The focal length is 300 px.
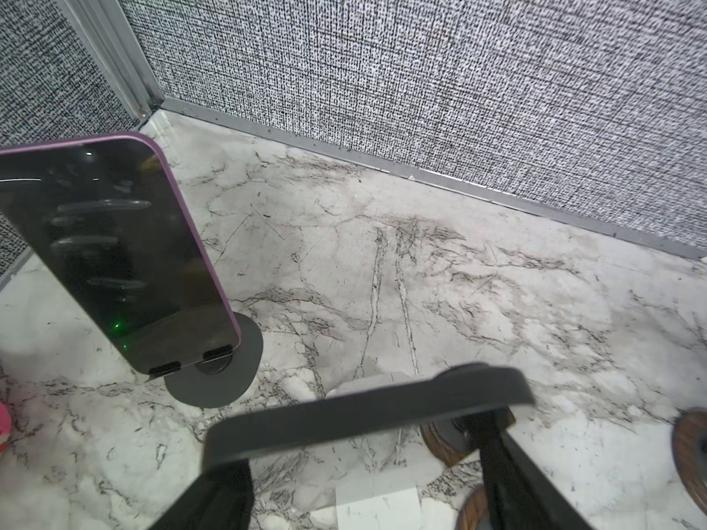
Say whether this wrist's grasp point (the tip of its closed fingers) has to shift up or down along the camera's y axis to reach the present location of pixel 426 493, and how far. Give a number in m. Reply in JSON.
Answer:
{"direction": "down", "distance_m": 0.125}

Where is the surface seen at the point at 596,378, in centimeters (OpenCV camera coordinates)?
(24.9, 10.8, 28.9)

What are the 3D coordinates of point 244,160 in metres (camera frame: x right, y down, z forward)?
(-0.138, -0.124, 0.388)

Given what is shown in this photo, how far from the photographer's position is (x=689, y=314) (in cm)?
32.8

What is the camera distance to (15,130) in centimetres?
34.4

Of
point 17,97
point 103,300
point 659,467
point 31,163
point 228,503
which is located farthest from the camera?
point 17,97

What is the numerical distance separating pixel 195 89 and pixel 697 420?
696mm

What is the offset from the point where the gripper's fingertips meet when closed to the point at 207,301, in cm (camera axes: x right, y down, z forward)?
(-9.9, -3.0, 10.6)

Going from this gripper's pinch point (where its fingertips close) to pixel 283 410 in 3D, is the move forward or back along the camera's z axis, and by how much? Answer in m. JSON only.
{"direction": "back", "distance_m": 0.028}

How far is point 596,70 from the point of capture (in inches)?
11.35

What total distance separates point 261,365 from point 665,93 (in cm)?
46.8

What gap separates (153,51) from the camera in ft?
1.363

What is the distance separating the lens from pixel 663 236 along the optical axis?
0.397 meters

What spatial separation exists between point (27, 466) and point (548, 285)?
0.503 metres

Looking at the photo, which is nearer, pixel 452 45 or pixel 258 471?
pixel 258 471

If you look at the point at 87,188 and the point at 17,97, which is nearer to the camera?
the point at 87,188

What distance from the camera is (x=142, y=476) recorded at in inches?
9.33

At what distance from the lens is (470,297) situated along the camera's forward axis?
0.321 metres

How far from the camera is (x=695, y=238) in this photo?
385 mm

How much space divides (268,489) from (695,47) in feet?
1.449

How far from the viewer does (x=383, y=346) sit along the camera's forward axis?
29.2cm

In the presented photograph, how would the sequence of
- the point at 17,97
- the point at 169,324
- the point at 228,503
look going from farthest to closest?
the point at 17,97 → the point at 169,324 → the point at 228,503

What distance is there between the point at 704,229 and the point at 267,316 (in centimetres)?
56.5

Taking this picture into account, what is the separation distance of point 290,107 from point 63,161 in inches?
12.77

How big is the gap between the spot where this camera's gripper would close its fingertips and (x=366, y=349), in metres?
0.199

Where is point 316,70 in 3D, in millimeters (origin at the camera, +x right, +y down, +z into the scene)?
(-44, -223, 372)

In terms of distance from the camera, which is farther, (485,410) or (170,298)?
(170,298)
